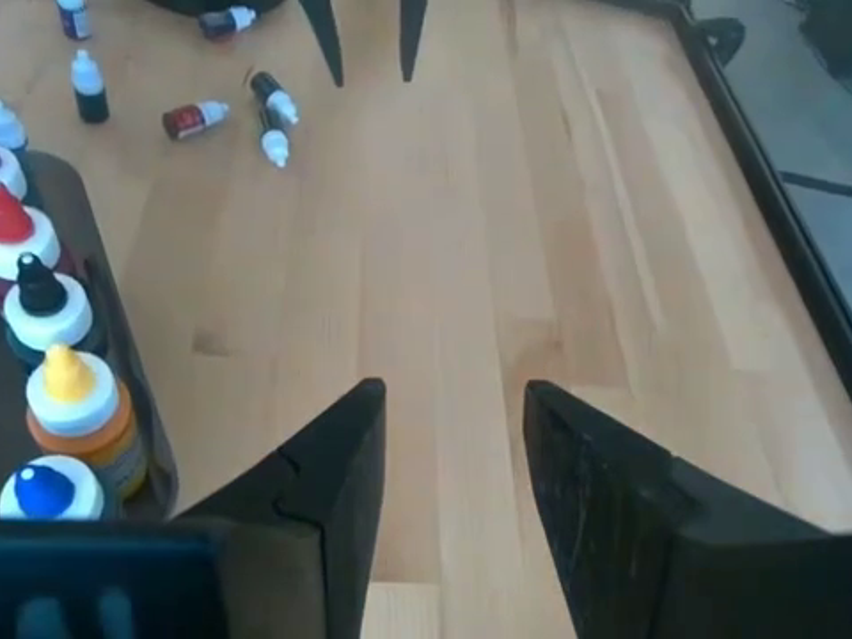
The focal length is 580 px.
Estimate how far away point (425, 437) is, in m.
0.334
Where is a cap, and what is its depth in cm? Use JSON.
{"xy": [7, 220], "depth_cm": 21.5}
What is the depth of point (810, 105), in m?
2.687
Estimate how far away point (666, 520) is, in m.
0.060
